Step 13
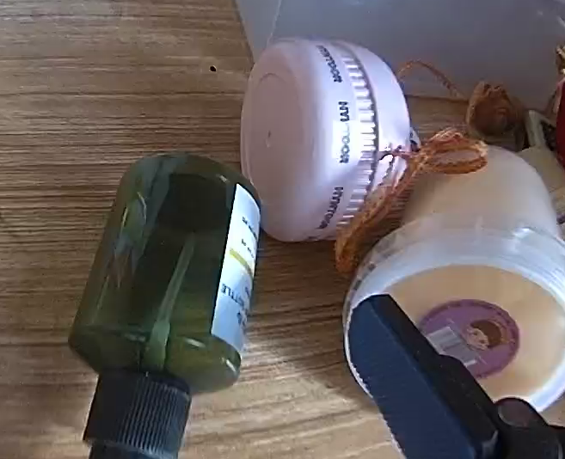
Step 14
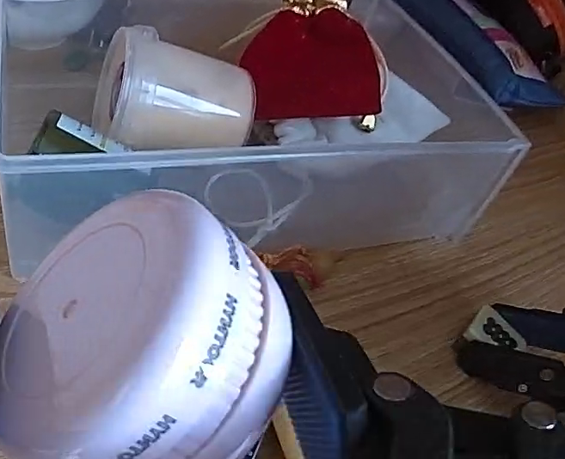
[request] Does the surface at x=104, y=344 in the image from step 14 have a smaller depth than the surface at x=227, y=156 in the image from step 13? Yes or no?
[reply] Yes
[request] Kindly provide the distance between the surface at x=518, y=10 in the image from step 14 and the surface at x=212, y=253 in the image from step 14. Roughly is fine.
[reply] Roughly 18 inches
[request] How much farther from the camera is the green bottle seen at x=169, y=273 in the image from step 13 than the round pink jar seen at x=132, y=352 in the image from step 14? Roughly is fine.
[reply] 1 inch
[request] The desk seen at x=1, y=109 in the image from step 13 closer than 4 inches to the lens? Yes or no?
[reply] No
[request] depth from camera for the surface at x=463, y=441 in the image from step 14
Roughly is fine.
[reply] Roughly 3 inches
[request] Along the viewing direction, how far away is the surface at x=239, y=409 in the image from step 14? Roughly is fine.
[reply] Roughly 3 inches
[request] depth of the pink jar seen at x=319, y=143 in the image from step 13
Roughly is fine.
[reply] Roughly 5 inches
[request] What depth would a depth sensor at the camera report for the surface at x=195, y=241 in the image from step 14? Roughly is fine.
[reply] Roughly 3 inches
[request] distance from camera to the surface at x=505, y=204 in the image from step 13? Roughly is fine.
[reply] Roughly 5 inches
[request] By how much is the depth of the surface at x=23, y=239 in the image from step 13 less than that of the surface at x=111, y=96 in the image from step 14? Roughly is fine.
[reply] 4 inches
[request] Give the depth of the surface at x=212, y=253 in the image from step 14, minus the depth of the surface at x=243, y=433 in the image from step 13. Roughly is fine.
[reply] -2 inches
